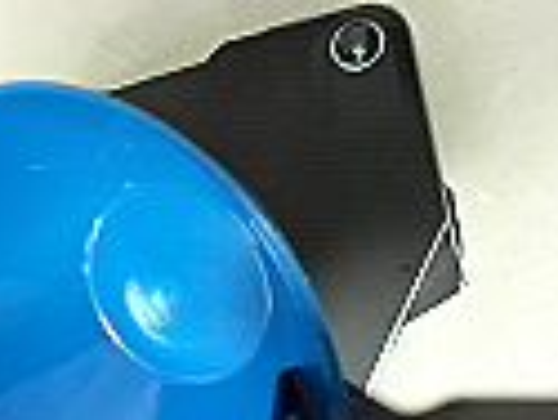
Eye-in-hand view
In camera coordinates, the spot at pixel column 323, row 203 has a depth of 41.0 centimetres.
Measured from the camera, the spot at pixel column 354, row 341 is 38.2 centimetres away.
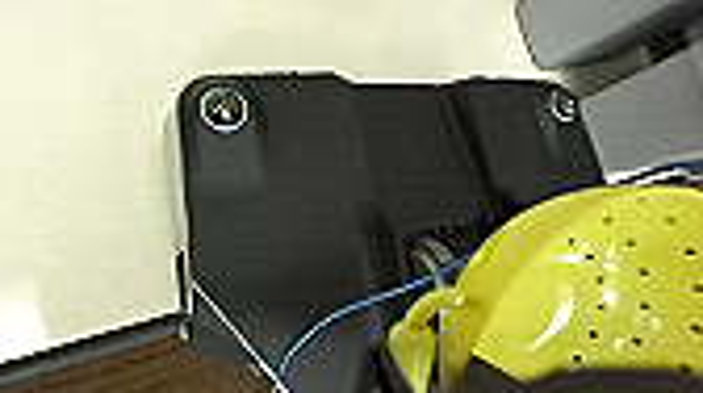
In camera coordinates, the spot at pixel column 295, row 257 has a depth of 42.8 centimetres.
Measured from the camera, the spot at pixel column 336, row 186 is 46.6 centimetres away.
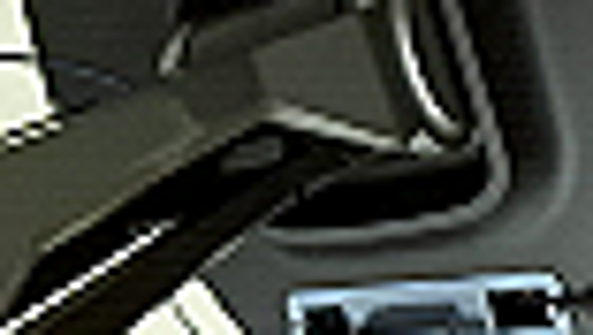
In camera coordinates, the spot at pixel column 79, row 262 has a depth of 24.9 centimetres.
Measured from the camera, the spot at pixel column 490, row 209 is 39.7 centimetres away.
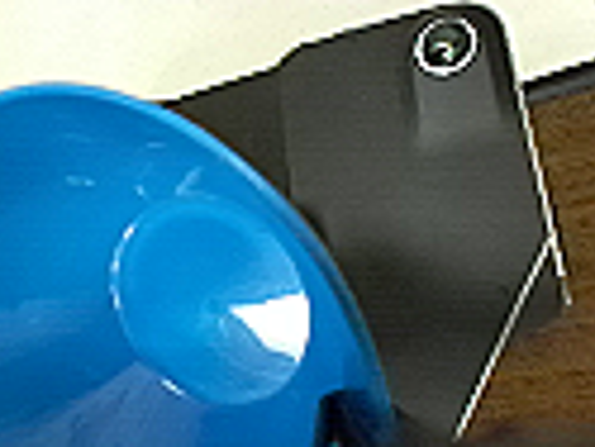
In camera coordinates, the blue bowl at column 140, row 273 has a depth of 19.1 centimetres.
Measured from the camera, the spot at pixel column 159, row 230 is 18.3 centimetres away.
